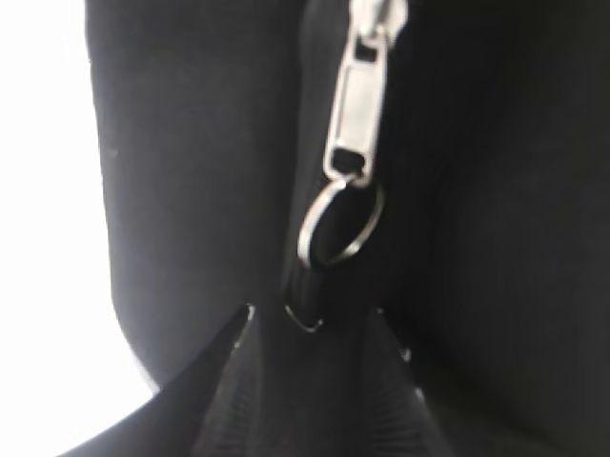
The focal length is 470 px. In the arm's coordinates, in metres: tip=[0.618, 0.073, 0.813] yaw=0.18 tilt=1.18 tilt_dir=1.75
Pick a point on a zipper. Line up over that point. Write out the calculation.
Zipper: at (347, 142)
Where the gripper would land: (316, 342)
Offset right in the picture: about 0.004 m
Offset up in the picture: about 0.013 m
Picture right, in the arm's axes = (cos(yaw), sin(yaw)) = (cos(0.18), sin(0.18)) = (0.984, 0.179)
Picture up, in the arm's axes = (-sin(yaw), cos(yaw)) = (-0.179, 0.984)
Move = offset right * picture right + offset up * picture up = 0.004 * (0.984, 0.179) + 0.013 * (-0.179, 0.984) = (0.002, 0.014) m
Goal = tip + move = (0.618, 0.073) + (0.002, 0.014) = (0.620, 0.087) m
Length of the move = sqrt(0.002^2 + 0.014^2) = 0.014 m
Lined up to begin with (within 0.02 m)? 0.014 < 0.02, so yes
